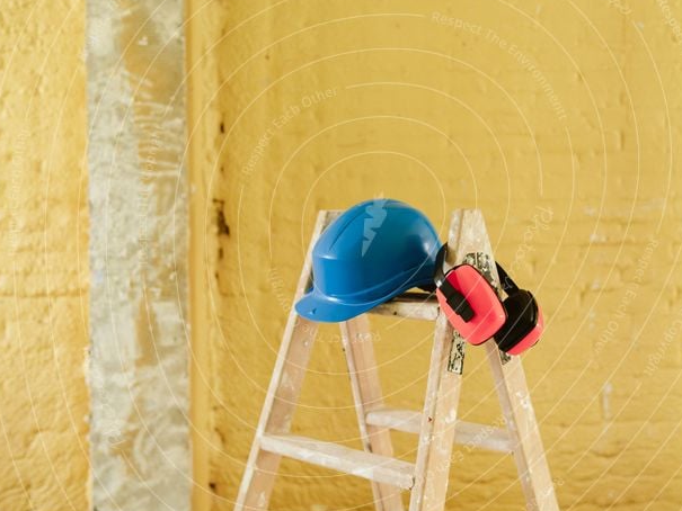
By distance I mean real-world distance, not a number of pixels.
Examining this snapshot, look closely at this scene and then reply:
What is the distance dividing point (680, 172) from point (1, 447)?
2.14m

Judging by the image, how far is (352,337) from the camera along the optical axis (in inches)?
78.8

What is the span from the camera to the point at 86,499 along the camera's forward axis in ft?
8.64

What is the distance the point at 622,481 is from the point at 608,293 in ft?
1.84

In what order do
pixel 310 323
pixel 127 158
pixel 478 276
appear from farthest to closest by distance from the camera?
pixel 127 158
pixel 310 323
pixel 478 276

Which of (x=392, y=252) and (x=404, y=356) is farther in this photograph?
(x=404, y=356)

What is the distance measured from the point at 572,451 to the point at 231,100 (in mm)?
1415

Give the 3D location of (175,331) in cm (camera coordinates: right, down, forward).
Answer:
(-45, 21, 247)

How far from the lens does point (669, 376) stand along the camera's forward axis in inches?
105

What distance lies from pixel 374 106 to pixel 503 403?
44.7 inches

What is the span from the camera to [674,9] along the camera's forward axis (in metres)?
2.65

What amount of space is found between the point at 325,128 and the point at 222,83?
314 millimetres

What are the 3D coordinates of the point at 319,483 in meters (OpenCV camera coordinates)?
(-0.06, 0.66, 2.62)

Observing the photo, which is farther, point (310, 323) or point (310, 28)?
point (310, 28)

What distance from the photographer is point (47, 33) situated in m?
2.61

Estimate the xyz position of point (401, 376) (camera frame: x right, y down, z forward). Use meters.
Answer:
(0.17, 0.35, 2.58)

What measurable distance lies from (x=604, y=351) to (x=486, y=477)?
0.51 metres

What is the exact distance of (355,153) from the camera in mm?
2557

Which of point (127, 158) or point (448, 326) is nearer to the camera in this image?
point (448, 326)

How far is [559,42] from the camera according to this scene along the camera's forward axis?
8.52 ft

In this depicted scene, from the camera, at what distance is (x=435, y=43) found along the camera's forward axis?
2570 mm

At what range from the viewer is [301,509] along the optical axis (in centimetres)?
262

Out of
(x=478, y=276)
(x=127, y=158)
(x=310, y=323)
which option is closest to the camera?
(x=478, y=276)
